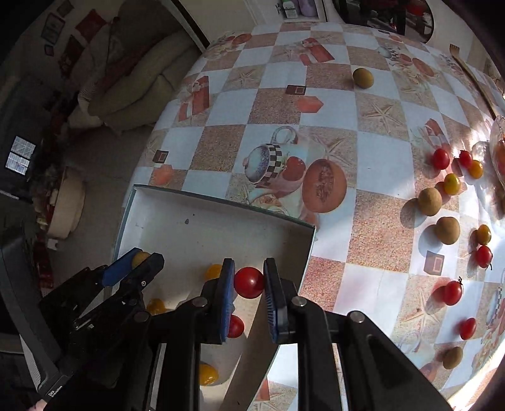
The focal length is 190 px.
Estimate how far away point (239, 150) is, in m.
0.207
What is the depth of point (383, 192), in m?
0.143
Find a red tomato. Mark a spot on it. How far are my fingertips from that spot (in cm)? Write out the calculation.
Where the fingertips would meet: pixel (249, 269), depth ≈ 12.9 cm
Red tomato: pixel (248, 280), depth ≈ 11.3 cm
Forward = object depth − fingertip depth = 11.3 − 12.9 = -1.6 cm
Right of the fingertips ≈ -0.1 cm
Down from the fingertips ≈ 0.2 cm
Total distance = √(forward² + right² + down²) = √((-1.6)² + (-0.1)² + 0.2²) = 1.6 cm
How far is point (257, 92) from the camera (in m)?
0.221
